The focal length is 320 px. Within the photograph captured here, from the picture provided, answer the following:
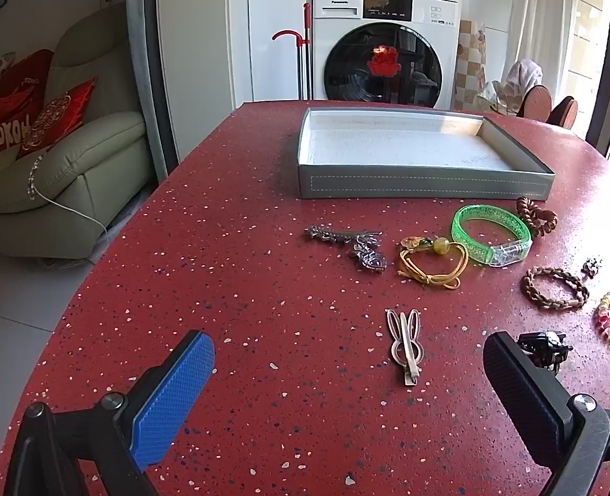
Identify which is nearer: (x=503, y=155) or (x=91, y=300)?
(x=91, y=300)

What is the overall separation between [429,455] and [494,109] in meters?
1.208

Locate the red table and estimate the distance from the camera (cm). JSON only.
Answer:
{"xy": [290, 430], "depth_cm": 15.1}

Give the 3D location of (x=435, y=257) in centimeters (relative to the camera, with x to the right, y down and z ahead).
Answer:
(10.5, 0.8, 24.4)

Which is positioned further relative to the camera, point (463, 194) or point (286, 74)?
point (286, 74)

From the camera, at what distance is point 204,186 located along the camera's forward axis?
0.365 meters

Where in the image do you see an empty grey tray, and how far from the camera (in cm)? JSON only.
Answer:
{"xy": [422, 186], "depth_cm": 30.1}

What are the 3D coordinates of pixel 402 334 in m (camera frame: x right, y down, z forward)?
(0.060, 0.055, 0.190)

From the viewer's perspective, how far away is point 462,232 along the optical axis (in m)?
0.244

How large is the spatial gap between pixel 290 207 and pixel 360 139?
190 millimetres

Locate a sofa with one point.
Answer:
(62, 175)

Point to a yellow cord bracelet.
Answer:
(430, 259)

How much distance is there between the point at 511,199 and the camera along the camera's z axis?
305 mm

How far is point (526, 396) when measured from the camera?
0.220 feet

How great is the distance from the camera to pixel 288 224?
29.1cm

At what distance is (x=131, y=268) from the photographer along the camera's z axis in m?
0.261

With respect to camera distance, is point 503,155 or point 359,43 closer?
point 503,155

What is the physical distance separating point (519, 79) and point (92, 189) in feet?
4.983

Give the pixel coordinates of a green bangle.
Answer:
[491,229]

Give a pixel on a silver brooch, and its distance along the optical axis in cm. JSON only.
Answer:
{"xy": [354, 243], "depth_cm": 26.3}

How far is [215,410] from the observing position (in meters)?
0.162

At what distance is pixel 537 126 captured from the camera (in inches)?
20.67

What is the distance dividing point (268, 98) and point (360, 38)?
47.3cm
